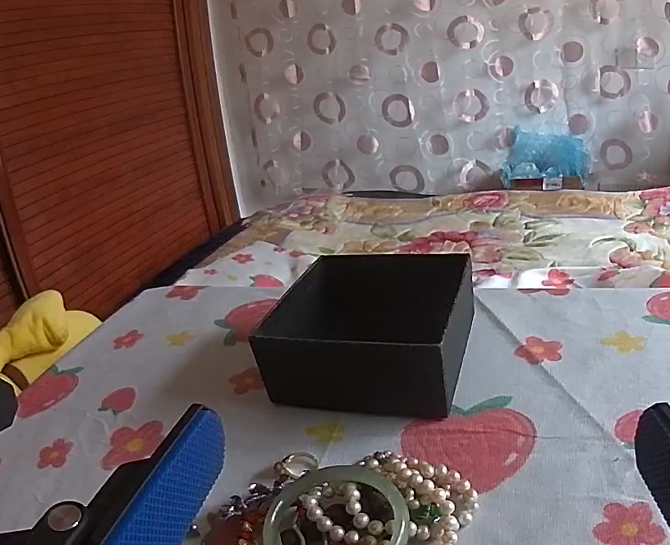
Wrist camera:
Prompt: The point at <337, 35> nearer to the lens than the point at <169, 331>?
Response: no

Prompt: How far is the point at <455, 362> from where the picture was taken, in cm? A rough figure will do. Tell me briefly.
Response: Roughly 32 centimetres.

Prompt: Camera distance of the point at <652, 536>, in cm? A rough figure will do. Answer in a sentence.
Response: The depth is 18 centimetres.

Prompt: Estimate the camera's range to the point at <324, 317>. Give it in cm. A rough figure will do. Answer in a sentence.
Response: The depth is 42 centimetres.

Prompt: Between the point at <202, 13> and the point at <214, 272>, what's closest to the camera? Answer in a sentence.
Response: The point at <214, 272> is closer to the camera.

